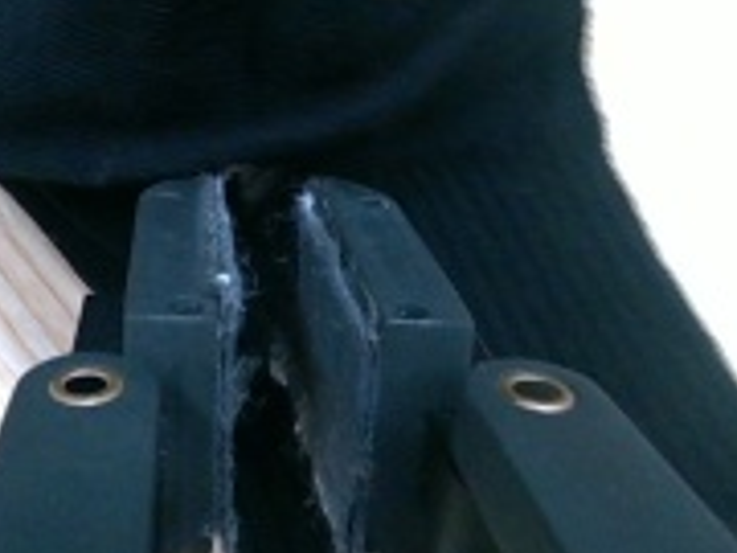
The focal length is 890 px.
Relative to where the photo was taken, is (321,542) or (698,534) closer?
(698,534)

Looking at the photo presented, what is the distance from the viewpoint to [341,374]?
8.2cm

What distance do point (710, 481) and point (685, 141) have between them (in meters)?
0.073

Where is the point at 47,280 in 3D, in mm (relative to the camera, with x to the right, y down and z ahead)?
(-49, 1, 131)

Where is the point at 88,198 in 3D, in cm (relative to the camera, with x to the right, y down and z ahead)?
(-3.8, -1.1, 11.7)

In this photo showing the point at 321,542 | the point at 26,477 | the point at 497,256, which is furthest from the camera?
the point at 497,256

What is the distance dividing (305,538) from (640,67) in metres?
0.112

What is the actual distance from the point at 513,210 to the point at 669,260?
4.1 cm

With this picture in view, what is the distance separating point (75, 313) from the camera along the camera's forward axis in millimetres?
127

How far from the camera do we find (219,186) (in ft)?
0.312

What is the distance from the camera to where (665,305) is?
12.3 cm

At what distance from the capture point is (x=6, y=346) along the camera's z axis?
4.93 inches

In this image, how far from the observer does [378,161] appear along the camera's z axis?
118 mm

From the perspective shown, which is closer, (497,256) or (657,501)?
(657,501)

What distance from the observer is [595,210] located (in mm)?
128

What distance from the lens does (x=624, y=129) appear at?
163 mm

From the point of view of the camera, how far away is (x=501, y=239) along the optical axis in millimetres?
121

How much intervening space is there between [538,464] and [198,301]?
0.030m

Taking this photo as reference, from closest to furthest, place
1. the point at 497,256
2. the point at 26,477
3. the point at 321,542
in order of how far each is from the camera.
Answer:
the point at 26,477 < the point at 321,542 < the point at 497,256

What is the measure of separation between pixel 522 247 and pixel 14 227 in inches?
2.99

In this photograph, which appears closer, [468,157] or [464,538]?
[464,538]

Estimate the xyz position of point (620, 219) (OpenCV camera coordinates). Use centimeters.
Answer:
(3.3, -0.8, 12.9)

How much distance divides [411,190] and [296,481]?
0.137ft
